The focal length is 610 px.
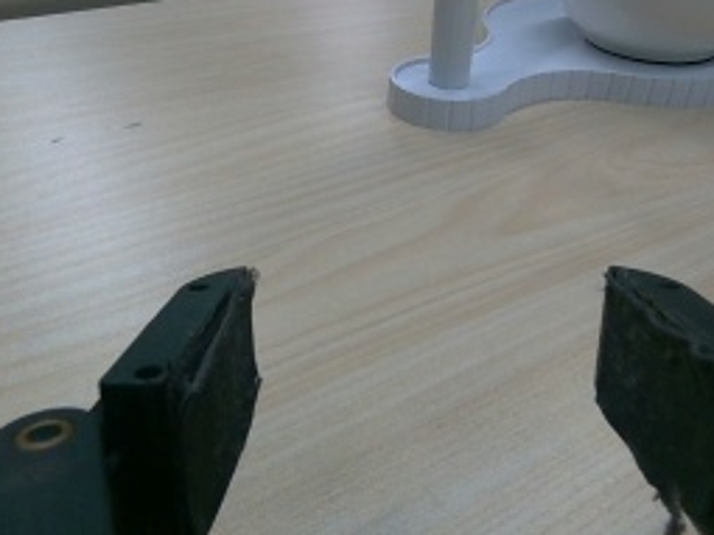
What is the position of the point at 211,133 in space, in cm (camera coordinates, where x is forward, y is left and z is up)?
(27.8, 6.5, 6.1)

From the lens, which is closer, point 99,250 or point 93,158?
point 99,250

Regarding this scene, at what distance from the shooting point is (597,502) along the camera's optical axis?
0.135m

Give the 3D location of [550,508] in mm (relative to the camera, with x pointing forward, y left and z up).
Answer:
(135, -44, -54)

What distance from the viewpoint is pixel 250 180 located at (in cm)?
24.5

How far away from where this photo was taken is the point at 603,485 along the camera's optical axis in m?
0.139

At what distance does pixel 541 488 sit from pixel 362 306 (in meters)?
0.074

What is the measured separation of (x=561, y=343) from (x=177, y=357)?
13.0cm

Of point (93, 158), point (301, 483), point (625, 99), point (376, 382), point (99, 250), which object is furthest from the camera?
point (625, 99)

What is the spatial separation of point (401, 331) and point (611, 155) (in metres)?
0.149

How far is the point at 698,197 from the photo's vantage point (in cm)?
23.7

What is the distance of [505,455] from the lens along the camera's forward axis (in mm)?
145

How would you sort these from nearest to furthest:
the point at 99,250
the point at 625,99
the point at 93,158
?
the point at 99,250 < the point at 93,158 < the point at 625,99

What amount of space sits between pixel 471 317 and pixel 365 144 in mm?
117

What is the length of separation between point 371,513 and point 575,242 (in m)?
0.126

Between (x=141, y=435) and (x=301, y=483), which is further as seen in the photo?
(x=301, y=483)

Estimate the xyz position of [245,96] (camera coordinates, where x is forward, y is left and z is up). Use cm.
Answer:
(30.9, 5.6, 8.6)

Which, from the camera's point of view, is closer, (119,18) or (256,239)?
(256,239)

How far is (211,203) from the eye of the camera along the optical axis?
0.232m

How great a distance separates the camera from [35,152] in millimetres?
262

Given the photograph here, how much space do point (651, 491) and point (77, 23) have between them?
421 mm

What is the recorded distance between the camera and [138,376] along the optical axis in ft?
0.230

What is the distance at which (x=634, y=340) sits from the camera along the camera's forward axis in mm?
88
